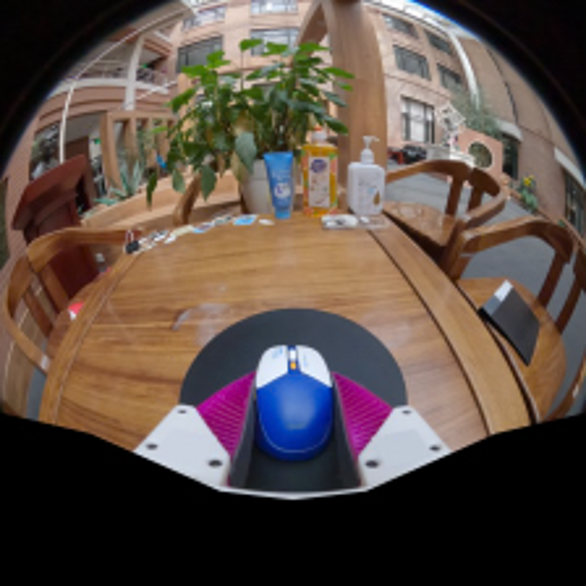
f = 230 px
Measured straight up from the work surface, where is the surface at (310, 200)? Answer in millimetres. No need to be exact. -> 43 mm
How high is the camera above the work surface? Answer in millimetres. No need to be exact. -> 191 mm
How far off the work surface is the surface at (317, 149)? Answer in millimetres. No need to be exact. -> 165 mm
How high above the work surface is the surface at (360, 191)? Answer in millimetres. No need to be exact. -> 67 mm
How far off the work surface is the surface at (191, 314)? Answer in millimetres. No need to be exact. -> 0 mm
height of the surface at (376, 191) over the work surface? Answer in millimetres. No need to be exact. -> 69 mm
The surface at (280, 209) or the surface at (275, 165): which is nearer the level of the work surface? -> the surface at (280, 209)
